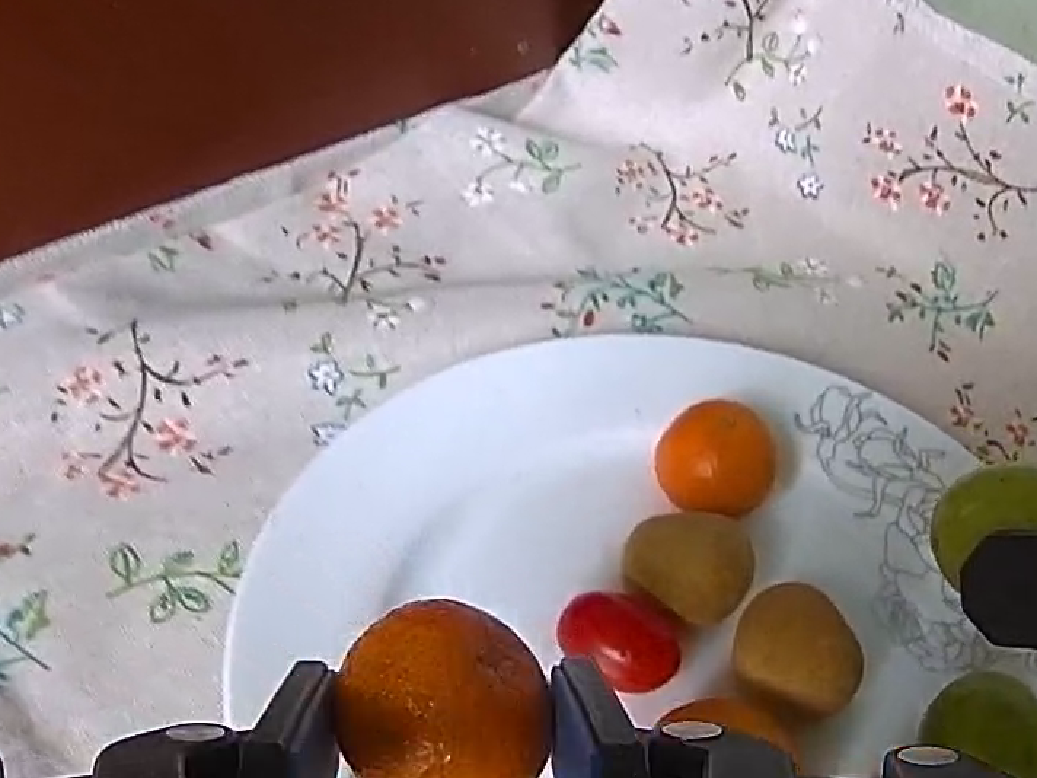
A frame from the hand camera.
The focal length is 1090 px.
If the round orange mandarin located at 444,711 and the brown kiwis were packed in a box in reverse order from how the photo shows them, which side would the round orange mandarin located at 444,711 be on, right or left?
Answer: Right
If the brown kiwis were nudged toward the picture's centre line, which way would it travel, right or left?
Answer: Left
